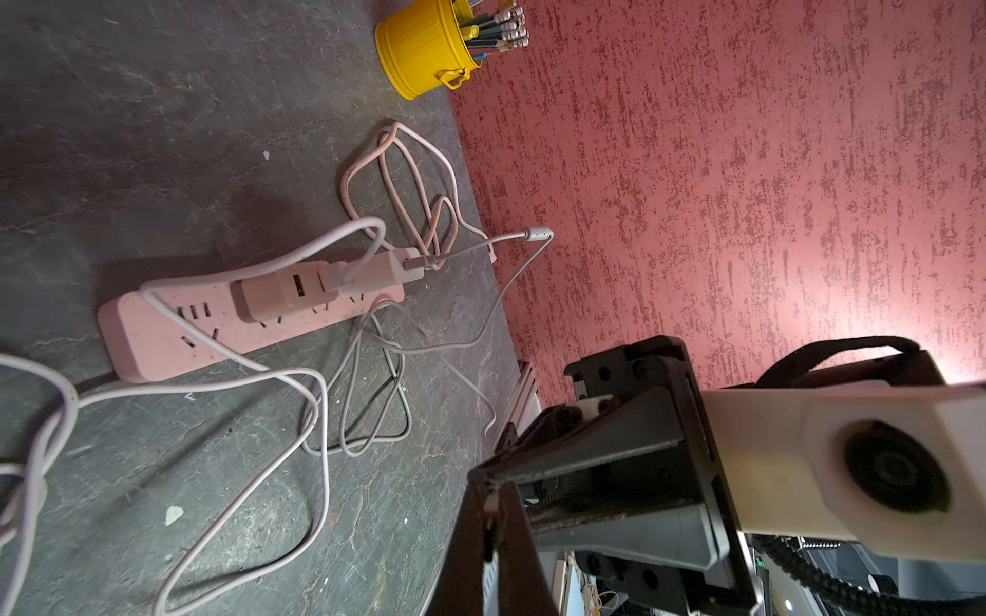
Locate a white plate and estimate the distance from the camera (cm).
The camera can't see the white plate from here.

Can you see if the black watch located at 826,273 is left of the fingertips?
I can't find the black watch in this picture.

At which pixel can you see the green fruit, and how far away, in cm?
I can't spot any green fruit.

